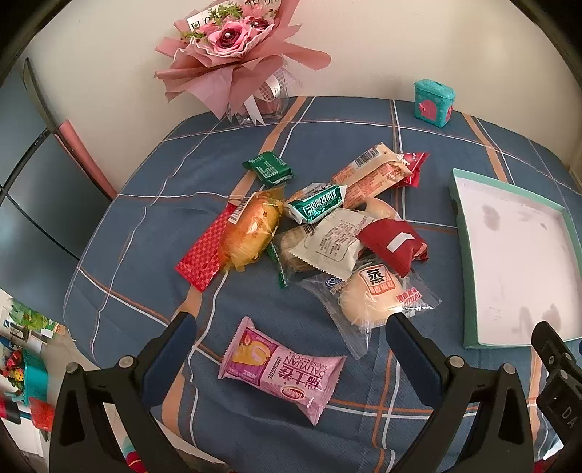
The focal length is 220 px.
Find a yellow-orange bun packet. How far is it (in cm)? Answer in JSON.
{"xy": [251, 227], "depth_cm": 22.9}
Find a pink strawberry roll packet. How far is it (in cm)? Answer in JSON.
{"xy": [304, 380], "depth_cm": 15.1}
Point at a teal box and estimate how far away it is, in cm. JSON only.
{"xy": [433, 97], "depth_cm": 28.7}
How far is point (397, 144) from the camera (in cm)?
31.1
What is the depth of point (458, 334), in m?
0.162
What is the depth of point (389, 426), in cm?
13.5
